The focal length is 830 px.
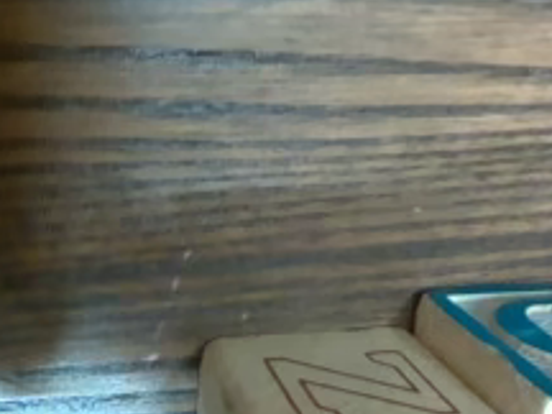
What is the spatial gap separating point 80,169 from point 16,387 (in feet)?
0.099

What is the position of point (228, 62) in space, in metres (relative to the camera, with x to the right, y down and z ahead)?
(-0.006, -0.017, 0.100)

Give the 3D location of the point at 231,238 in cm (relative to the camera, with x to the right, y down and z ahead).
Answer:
(-0.6, 0.4, 10.7)

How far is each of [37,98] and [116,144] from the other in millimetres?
11

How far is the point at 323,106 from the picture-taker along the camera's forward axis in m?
0.106

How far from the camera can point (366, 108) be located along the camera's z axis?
108 mm

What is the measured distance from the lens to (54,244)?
10.0cm

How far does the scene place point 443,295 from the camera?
119mm

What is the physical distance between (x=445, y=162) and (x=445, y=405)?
0.104 ft

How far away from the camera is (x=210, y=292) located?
0.357ft

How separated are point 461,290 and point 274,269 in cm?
2.8

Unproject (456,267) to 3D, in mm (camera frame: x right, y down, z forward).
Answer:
(24, 8, 120)

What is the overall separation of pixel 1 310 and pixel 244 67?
0.042m

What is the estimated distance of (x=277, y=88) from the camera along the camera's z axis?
4.06 inches

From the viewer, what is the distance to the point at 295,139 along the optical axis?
10.6cm

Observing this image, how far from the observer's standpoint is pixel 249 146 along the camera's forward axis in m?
0.104

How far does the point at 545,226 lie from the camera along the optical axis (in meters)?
0.123
